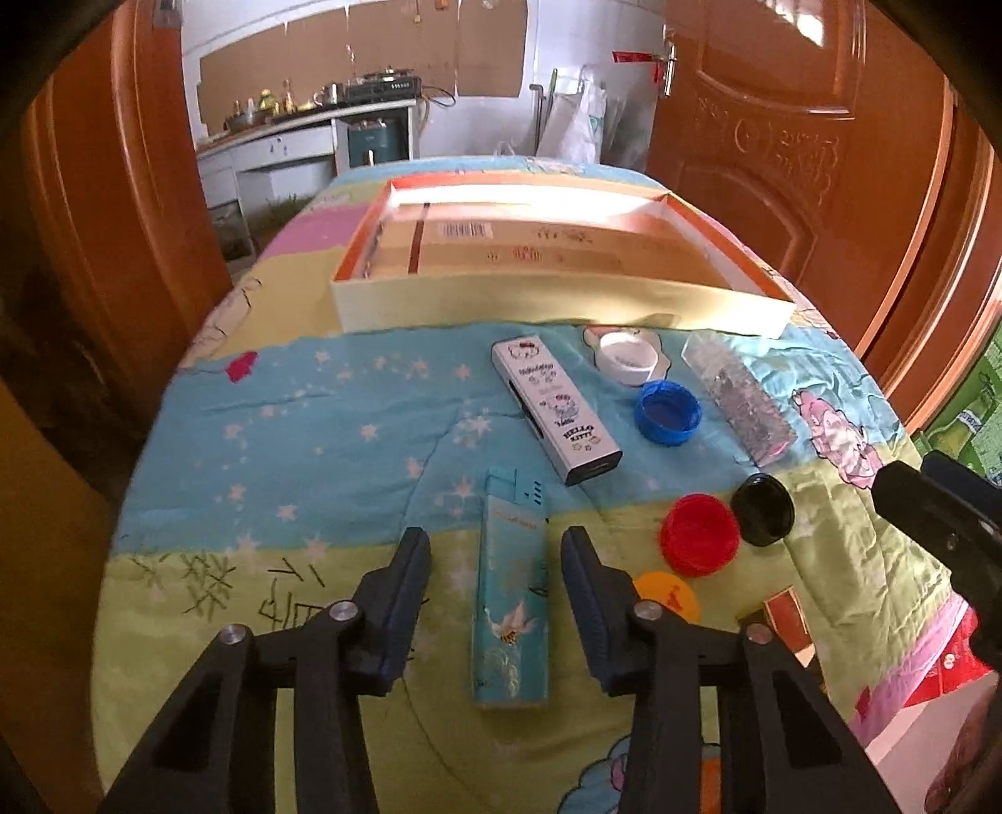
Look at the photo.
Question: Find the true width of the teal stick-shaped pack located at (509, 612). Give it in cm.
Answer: About 2.2 centimetres, judging by the image.

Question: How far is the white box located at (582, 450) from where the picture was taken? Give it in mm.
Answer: That's 144 millimetres.

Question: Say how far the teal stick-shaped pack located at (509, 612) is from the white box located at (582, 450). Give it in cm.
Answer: They're about 6.7 centimetres apart.

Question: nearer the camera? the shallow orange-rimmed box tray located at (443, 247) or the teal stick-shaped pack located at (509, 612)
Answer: The teal stick-shaped pack is nearer the lens.

